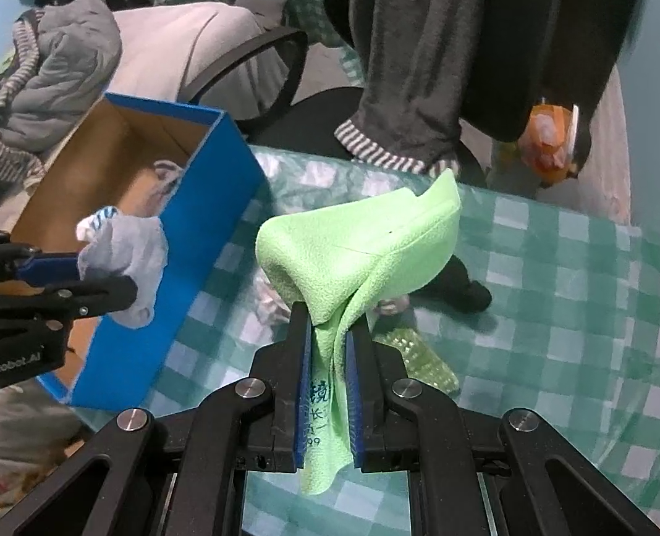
Along the optical axis, what's the offset from the green cloth at (365, 245) to the table at (588, 314)?
(1) 7 inches
(2) 3 inches
(3) 2 inches
Answer:
(1)
distance camera the blue box at (180, 276)
(1) 14 inches
(2) 3 inches
(3) 30 inches
(4) 6 inches
Answer:
(1)
Point (401, 512) is how far from the camera?
(1) 3 inches
(2) 11 inches
(3) 22 inches
(4) 5 inches
Answer:
(2)
How far does the grey sock at (133, 255) lie from the point of view of this shot?
(1) 7 inches
(2) 4 inches
(3) 12 inches
Answer:
(1)
Point (311, 34) from the grey sock at (133, 255), distance?
(1) 41 inches
(2) 65 inches
Answer:
(2)
Tell me if point (282, 462) is nearer to the camera than 1 inch.
(1) No
(2) Yes
Answer:
(1)
Which is nearer in depth, point (365, 91) or point (113, 60)?
(1) point (113, 60)
(2) point (365, 91)
Answer:
(2)
